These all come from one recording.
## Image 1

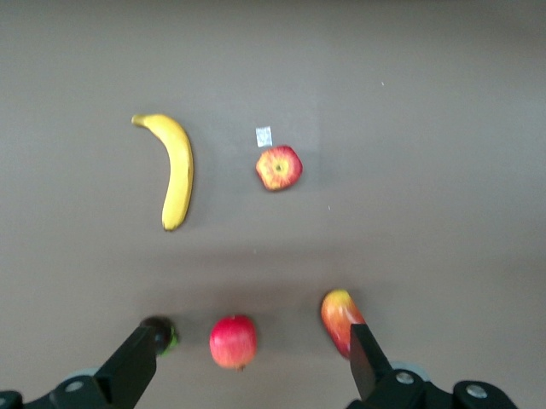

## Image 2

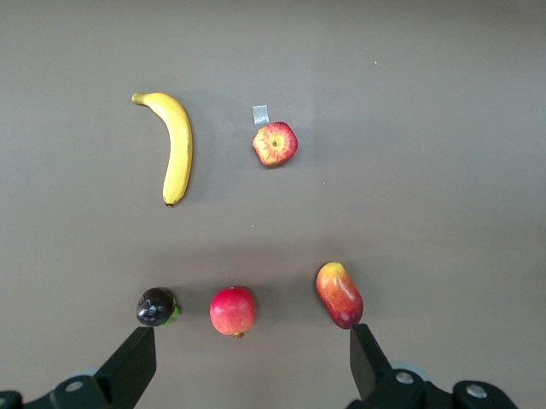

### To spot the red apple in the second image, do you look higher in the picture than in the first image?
yes

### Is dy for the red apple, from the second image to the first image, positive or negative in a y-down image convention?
positive

